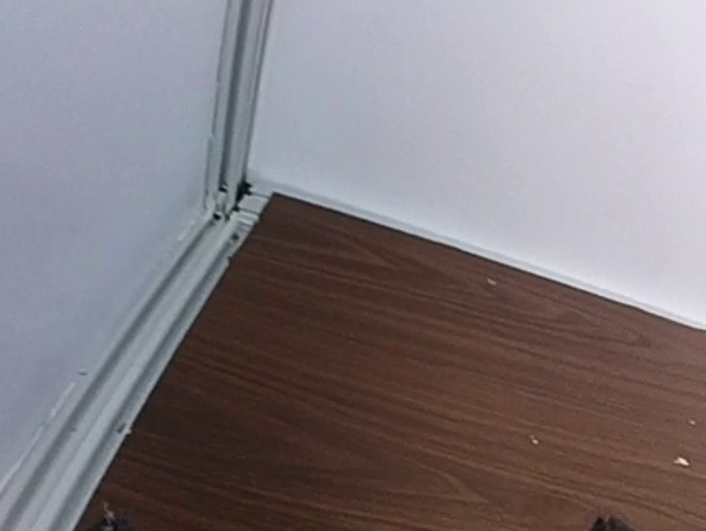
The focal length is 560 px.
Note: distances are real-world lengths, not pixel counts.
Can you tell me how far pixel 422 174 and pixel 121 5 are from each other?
1.000 ft

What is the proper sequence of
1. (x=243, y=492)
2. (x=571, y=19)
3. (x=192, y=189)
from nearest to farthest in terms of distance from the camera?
(x=243, y=492) → (x=571, y=19) → (x=192, y=189)

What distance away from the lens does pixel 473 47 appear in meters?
0.422

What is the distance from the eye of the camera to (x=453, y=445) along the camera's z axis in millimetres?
324

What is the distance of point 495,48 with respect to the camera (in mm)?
419

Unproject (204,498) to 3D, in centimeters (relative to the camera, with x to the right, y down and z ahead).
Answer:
(-7.6, 11.9, 26.1)

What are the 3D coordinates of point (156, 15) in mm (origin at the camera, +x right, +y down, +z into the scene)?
(-121, -153, 304)

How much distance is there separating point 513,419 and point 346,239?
0.203 metres

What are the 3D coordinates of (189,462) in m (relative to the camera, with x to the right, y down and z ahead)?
(-0.087, 0.105, 0.276)

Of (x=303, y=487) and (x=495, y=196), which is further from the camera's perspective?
(x=495, y=196)

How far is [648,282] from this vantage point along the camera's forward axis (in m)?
0.499

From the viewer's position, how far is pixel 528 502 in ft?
0.984

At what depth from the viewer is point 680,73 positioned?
1.281ft

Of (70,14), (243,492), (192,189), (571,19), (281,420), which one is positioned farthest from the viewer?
(192,189)

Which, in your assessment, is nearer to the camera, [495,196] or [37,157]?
[37,157]

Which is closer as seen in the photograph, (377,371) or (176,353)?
(176,353)

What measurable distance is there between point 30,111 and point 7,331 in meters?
0.108

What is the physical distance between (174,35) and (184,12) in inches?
0.73

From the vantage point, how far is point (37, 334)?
268mm

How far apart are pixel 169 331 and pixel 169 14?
20.5 centimetres

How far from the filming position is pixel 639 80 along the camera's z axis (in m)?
0.403

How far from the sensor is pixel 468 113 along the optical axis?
454 mm

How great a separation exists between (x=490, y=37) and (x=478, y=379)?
0.267 metres
